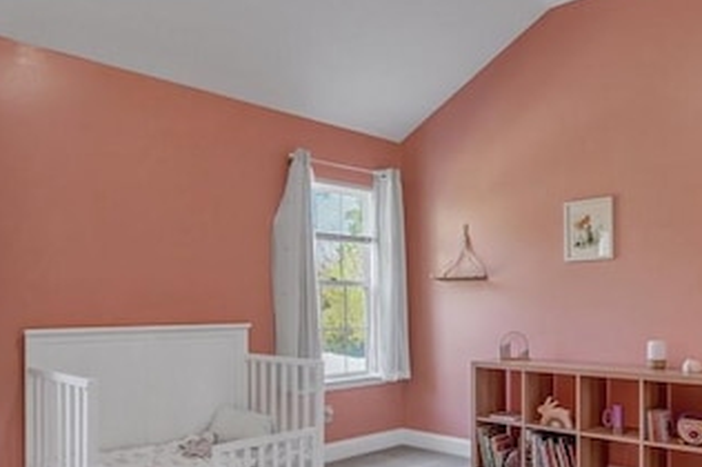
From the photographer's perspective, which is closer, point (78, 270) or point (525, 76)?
point (78, 270)

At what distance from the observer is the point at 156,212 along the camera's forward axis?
384cm

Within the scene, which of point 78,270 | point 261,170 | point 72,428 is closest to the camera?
point 72,428

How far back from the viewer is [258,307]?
14.3ft

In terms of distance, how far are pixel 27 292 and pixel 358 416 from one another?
8.34ft

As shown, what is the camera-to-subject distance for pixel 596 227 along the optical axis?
428 centimetres

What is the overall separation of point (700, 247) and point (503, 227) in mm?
1251

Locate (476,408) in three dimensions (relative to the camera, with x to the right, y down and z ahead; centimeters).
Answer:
(82, 116, 439)

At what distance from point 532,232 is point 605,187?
0.54 meters

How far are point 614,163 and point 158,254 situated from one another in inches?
110

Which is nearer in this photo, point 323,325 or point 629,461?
point 629,461

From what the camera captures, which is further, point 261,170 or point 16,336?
point 261,170

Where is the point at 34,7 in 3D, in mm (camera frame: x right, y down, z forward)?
(-1486, -1042, 3203)

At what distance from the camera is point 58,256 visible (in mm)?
3384

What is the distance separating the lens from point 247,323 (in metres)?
4.24

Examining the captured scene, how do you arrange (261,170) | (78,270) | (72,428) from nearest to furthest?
(72,428), (78,270), (261,170)

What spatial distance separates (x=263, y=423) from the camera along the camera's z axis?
3635 mm

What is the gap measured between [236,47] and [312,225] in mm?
1221

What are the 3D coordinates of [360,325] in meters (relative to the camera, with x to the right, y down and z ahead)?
(0.07, 0.72, 5.12)

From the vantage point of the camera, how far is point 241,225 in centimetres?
428

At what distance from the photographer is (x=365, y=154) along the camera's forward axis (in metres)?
5.15

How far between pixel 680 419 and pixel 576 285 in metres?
1.02

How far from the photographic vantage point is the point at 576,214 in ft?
14.4
